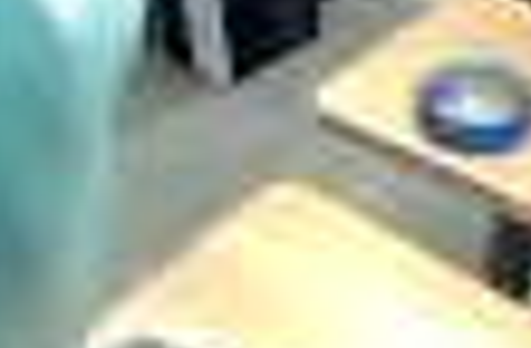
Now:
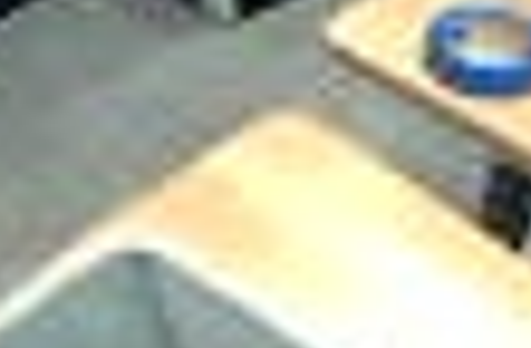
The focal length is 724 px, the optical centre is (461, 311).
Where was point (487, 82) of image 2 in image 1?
[479, 139]
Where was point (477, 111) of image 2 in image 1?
[471, 168]
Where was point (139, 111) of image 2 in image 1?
[139, 183]
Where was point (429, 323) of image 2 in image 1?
out of view
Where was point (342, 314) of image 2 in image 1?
out of view
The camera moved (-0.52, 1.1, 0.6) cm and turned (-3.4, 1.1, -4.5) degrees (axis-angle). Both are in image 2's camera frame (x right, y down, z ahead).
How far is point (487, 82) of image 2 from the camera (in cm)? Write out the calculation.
In image 1: (479, 139)
Lens distortion: too large to triangulate
Estimated depth ≈ 64.2 cm
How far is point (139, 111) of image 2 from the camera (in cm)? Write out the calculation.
In image 1: (139, 183)
Lens distortion: too large to triangulate
Estimated depth ≈ 181.8 cm
